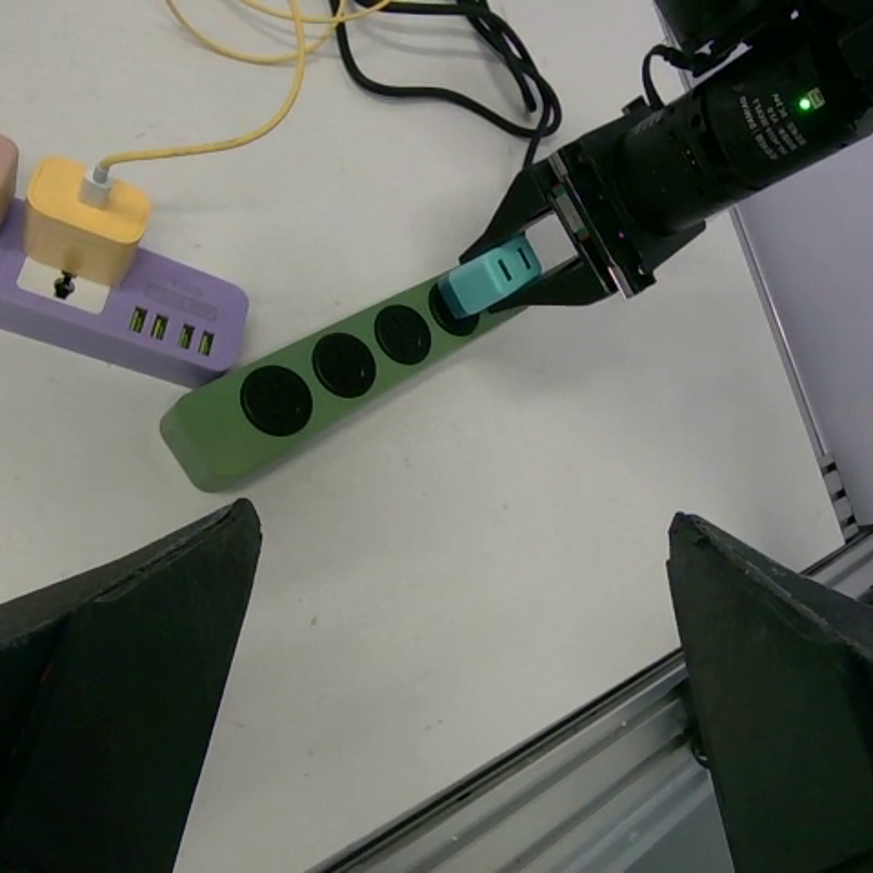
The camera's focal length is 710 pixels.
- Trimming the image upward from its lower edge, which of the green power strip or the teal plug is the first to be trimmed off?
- the green power strip
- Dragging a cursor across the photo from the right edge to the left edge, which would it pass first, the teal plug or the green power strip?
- the teal plug
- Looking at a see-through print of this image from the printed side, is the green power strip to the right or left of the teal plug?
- left
